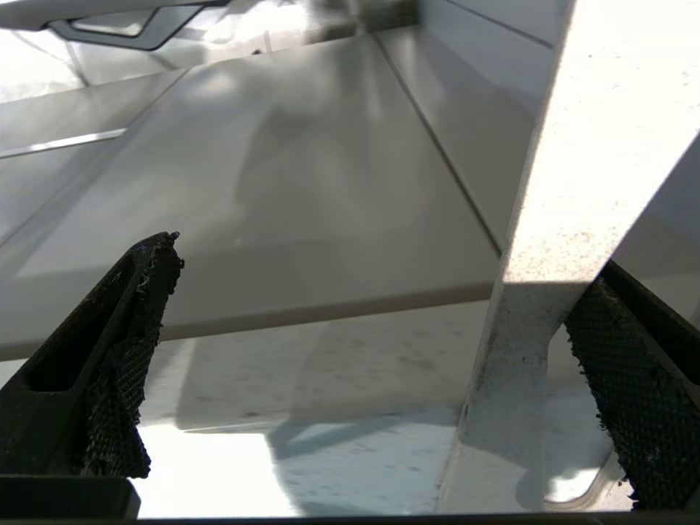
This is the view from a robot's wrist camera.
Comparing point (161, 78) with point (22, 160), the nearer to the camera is point (22, 160).
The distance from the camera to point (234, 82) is 64 centimetres.
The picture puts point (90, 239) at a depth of 30 centimetres.
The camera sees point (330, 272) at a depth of 24 centimetres.
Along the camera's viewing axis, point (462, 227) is 25 centimetres out.
